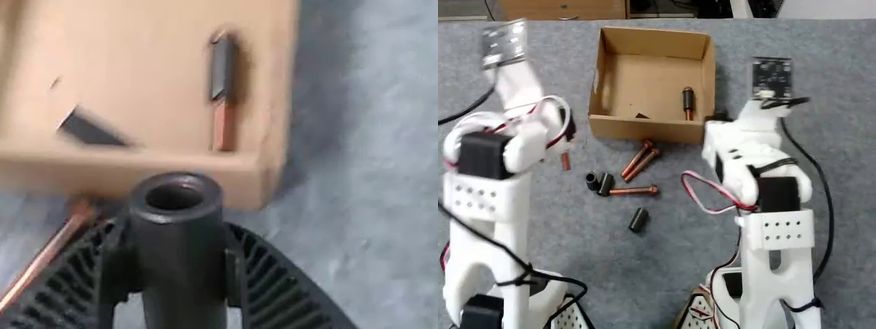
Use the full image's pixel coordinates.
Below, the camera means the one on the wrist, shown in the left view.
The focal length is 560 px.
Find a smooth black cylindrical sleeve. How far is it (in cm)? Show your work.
Location: (176, 280)
Edge pixels: (140, 268), (224, 258)
Span in the image = sqrt((224 - 140)**2 + (268 - 258)**2) = 85 px
True span ~ 1.9 cm
Distance = focal length * true span / span in the image = 560 * 1.9 / 85 = 12.5 cm
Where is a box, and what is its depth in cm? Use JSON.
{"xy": [50, 161], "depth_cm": 24.1}
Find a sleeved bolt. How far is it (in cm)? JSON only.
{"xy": [223, 89], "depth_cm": 29.0}
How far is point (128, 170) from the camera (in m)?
0.240
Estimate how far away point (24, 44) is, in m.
0.332
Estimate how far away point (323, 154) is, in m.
0.295
